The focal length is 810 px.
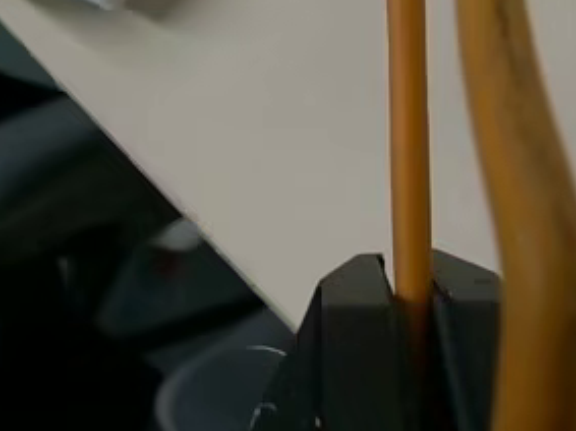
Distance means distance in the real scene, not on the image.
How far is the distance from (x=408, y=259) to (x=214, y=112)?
0.357ft

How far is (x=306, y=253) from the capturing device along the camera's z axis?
0.535ft

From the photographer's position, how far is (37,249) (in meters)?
0.482

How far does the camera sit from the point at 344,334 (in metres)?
0.073

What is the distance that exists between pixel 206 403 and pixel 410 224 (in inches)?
10.77

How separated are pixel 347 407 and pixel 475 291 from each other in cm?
1.8

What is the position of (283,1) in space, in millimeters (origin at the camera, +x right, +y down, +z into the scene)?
(-1, -47, 175)

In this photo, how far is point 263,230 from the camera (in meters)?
0.170

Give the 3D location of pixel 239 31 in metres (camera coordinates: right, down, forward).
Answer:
(-0.011, -0.041, 0.182)

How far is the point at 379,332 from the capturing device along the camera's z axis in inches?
2.85

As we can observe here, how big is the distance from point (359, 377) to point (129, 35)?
156 millimetres

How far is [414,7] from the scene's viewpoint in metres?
0.087

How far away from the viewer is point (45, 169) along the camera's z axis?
0.482 metres

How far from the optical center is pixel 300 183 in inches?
6.53

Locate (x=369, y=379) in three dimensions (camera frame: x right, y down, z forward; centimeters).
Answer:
(0.7, 1.4, 6.8)

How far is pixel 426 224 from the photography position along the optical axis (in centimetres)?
8.4
